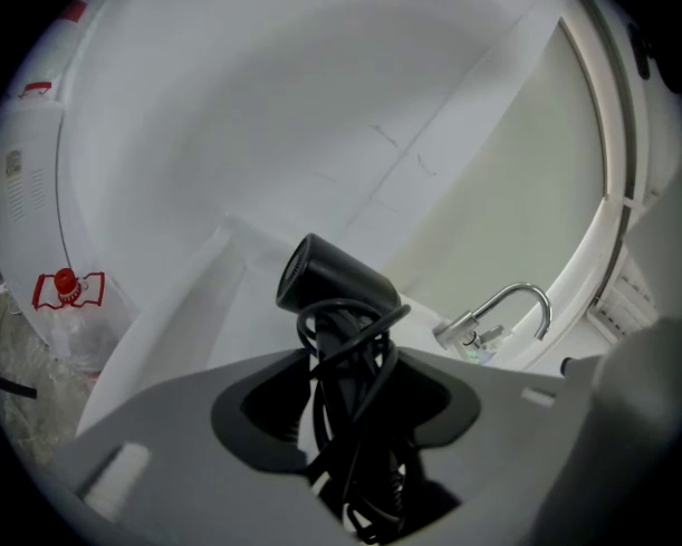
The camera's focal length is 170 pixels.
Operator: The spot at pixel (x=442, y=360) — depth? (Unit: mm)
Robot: Approx. 66 millimetres.
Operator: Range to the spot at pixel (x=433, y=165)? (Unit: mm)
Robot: Approx. 209 millimetres.
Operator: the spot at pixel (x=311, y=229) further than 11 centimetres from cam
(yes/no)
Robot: Yes.
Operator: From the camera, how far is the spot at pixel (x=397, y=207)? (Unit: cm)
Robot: Approx. 24.2 centimetres.
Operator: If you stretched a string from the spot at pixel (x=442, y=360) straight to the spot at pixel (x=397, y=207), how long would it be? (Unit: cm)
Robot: Approx. 23.0 centimetres.
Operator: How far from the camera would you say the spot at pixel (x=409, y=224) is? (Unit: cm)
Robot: Approx. 25.9 centimetres.
